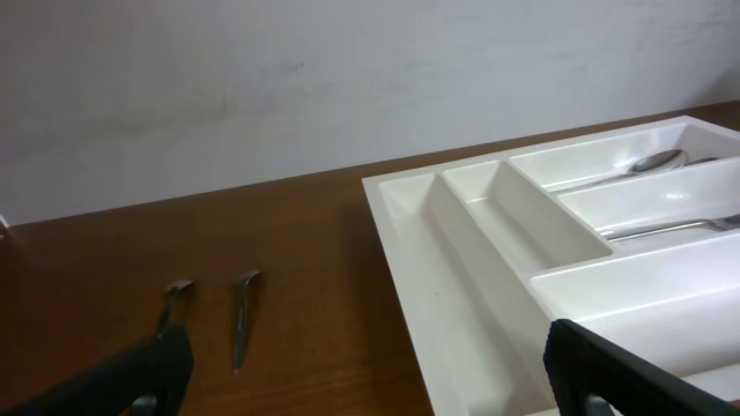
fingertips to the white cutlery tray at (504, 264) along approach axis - 175 millimetres
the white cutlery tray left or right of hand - Right
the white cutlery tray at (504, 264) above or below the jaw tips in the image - Above
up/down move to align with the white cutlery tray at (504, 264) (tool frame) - 96 millimetres down
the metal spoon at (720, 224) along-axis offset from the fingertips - 252 millimetres
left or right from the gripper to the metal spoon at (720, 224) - Right
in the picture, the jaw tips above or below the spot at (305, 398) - Above
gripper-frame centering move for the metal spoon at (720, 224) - 344 millimetres right and 103 millimetres down
